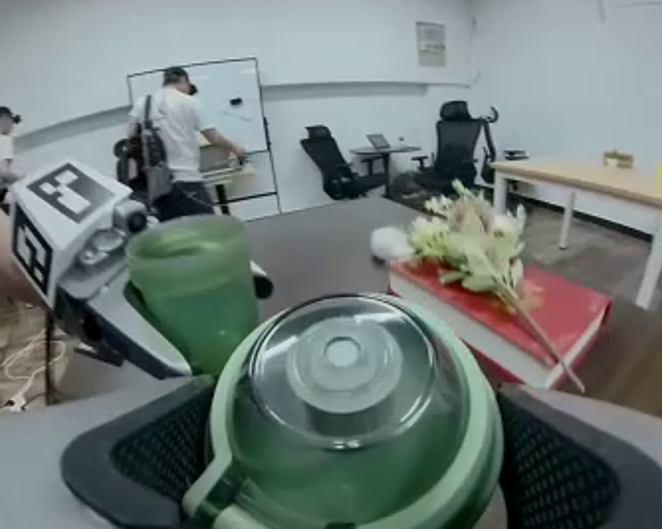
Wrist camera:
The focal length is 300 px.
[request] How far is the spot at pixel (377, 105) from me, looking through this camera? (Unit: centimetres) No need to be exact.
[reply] 324cm
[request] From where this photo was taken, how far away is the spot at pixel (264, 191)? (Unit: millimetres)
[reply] 3116mm
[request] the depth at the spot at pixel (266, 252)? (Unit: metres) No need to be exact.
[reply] 0.69m
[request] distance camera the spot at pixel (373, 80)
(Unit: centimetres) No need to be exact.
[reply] 306cm
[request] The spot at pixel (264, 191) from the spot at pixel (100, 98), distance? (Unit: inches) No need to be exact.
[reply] 76in
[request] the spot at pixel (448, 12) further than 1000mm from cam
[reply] Yes
